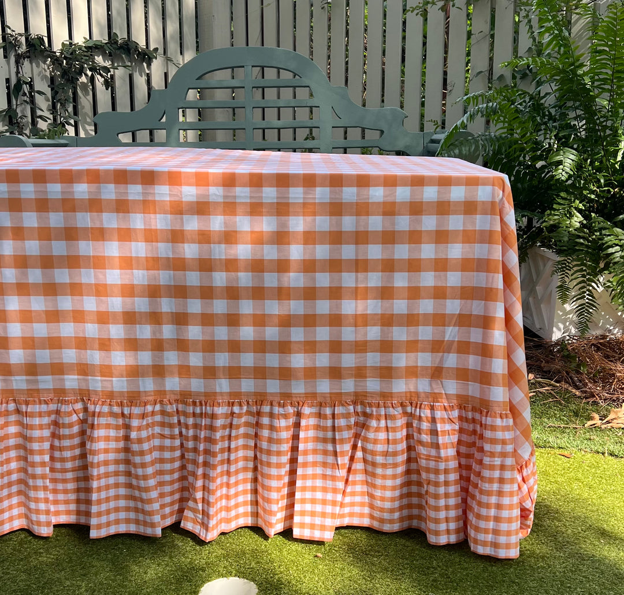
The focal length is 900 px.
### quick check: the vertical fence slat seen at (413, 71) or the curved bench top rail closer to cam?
The curved bench top rail

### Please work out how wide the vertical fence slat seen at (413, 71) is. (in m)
0.07 meters

